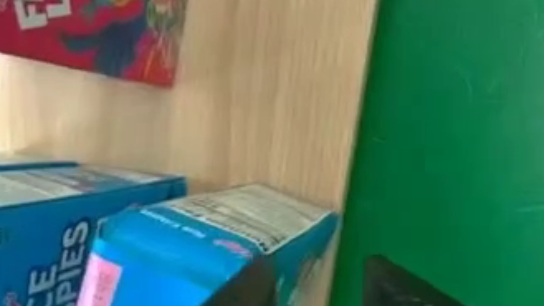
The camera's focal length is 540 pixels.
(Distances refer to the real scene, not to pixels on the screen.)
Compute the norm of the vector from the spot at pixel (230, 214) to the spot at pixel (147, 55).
97 mm

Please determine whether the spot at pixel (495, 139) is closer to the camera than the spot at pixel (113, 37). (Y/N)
N

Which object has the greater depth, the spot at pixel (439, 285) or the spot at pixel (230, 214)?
the spot at pixel (439, 285)

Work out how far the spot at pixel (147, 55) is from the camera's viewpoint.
227 mm

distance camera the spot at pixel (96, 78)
266 mm

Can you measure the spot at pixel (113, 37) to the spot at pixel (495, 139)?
178 mm

